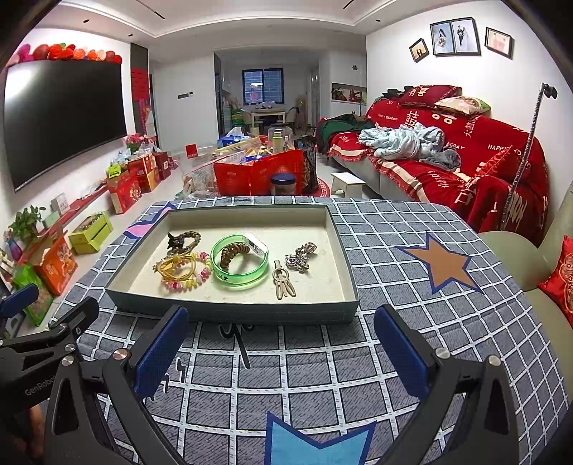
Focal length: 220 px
Guess how far point (x=427, y=300) is from the lens. -> Approx. 0.23 metres.
Distance between point (x=427, y=300) and point (x=128, y=120) please -> Approx. 3.60 metres.
Identify the one closer to the camera: point (x=335, y=126) or point (x=172, y=111). -> Point (x=335, y=126).
Depth of point (x=128, y=120) minus depth of point (x=454, y=136)? -> Approx. 1.07 metres.
How far away does point (x=269, y=187) sit from the point where this was shot? -> Approx. 0.80 metres.
